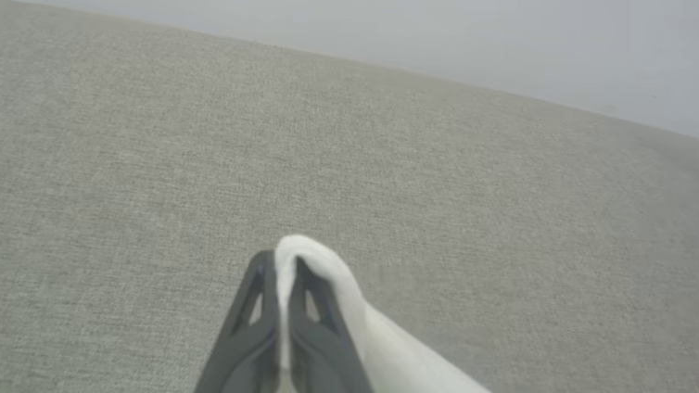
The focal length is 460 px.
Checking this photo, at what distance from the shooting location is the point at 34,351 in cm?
15.1

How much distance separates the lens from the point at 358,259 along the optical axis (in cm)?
22.3

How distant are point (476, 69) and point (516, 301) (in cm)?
45.8

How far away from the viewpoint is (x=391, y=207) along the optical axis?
0.849 ft

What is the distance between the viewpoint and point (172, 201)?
220 millimetres

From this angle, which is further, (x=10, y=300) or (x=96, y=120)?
(x=96, y=120)

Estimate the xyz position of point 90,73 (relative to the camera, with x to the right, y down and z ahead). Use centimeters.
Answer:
(-17.0, -8.2, 29.0)

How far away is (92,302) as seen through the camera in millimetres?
170

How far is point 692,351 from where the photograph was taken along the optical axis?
0.787 feet

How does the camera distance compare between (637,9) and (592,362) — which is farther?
(637,9)

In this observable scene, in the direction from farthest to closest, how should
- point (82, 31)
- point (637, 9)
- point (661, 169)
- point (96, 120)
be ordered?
point (637, 9) > point (661, 169) > point (82, 31) > point (96, 120)

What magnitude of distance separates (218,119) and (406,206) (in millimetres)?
128

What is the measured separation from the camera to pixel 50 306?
0.538 feet

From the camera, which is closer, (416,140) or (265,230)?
(265,230)

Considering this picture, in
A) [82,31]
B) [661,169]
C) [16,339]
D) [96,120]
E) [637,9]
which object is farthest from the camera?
[637,9]

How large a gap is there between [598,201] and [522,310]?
0.135 metres

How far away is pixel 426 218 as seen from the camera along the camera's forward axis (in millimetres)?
259

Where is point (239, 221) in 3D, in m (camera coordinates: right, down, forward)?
(-0.054, 0.012, 0.222)

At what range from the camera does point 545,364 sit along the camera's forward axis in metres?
0.208

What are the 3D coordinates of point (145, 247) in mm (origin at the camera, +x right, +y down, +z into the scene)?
(-91, 23, 195)

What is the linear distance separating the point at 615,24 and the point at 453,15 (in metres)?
0.206

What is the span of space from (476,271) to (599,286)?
2.85 inches

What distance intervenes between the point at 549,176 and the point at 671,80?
471 mm
